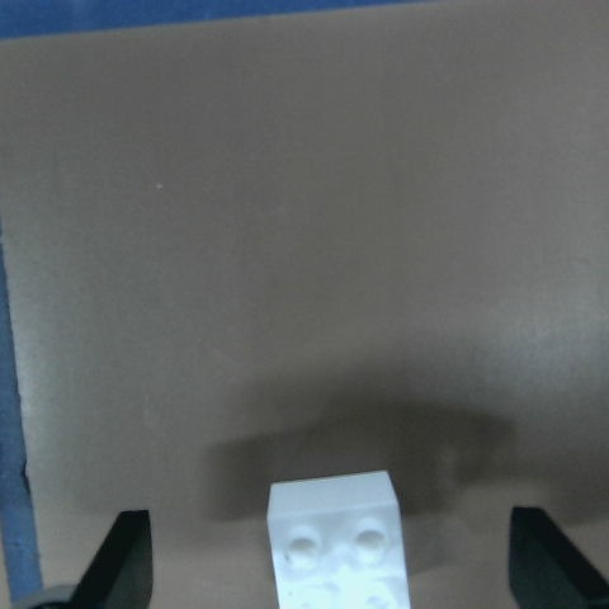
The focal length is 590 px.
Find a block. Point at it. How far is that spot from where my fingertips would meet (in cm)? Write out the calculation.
Where the fingertips would meet: pixel (333, 518), depth ~ 16.0 cm
Block: pixel (333, 527), depth ~ 14.4 cm
Forward = object depth - fingertip depth = 14.4 - 16.0 = -1.6 cm
Right of the fingertips ~ -0.1 cm
Down from the fingertips ~ -0.4 cm
Total distance = sqrt(forward**2 + right**2 + down**2) = sqrt((-1.6)**2 + (-0.1)**2 + (-0.4)**2) = 1.7 cm
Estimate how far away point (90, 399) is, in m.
0.162
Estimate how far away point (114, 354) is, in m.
0.161
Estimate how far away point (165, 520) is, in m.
0.165
